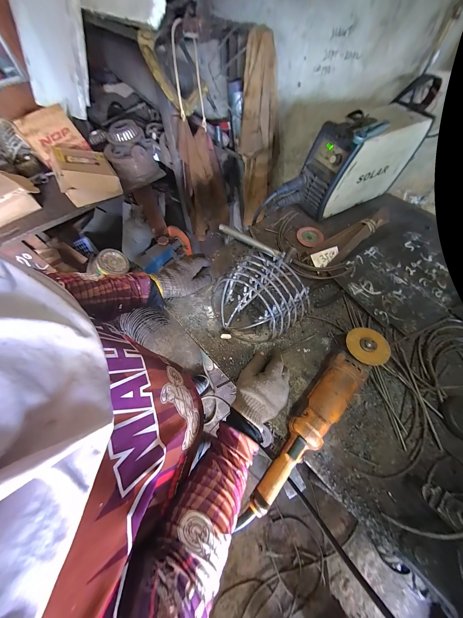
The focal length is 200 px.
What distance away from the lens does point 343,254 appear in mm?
594

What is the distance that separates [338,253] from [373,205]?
0.304 meters

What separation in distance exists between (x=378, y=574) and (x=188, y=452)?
4.162 ft

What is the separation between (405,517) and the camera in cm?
32.9

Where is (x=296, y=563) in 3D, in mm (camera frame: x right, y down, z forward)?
(293, 1140, 890)

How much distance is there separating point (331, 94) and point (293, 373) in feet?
3.329

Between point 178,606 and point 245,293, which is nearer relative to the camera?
point 178,606

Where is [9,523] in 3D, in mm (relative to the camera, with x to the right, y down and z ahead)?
(-125, 120, 112)

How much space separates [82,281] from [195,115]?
123.8cm

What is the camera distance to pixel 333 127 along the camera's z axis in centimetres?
52.0

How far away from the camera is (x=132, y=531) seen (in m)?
0.173

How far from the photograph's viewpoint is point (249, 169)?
0.956 m

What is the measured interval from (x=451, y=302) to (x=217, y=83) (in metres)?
1.227

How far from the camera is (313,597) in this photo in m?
0.840

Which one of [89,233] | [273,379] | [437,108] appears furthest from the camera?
[89,233]

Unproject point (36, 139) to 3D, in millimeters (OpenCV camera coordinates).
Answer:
(-850, -740, 868)

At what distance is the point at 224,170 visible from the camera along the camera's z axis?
1209 millimetres

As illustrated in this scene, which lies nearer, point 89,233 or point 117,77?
point 117,77

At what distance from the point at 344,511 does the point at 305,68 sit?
6.412 ft

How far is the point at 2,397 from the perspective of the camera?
133 mm

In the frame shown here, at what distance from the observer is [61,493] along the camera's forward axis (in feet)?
0.435

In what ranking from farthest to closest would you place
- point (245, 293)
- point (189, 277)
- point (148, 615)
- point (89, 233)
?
point (89, 233), point (189, 277), point (245, 293), point (148, 615)

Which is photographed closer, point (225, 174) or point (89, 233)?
point (225, 174)
